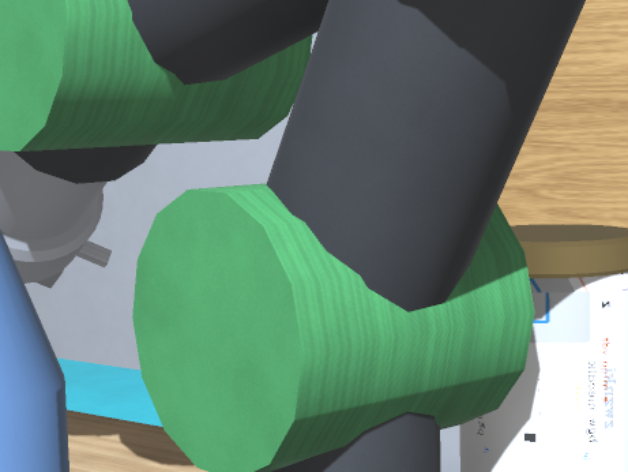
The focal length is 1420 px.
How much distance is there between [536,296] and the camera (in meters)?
0.572

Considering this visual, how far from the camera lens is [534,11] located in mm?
441

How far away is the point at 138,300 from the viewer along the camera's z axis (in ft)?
1.788

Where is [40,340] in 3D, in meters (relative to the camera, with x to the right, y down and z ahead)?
(-0.062, 0.024, 0.328)

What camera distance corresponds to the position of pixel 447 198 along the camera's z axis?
18.69 inches

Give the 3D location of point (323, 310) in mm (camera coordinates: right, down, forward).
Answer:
(3, 25, 476)

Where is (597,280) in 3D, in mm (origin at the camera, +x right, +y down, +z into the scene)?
(115, 18, 575)

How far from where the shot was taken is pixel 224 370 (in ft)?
1.655

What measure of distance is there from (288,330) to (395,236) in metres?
0.048

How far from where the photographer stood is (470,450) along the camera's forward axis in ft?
1.978

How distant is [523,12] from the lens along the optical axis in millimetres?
441

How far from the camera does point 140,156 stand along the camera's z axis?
628 mm

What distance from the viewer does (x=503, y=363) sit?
21.09 inches
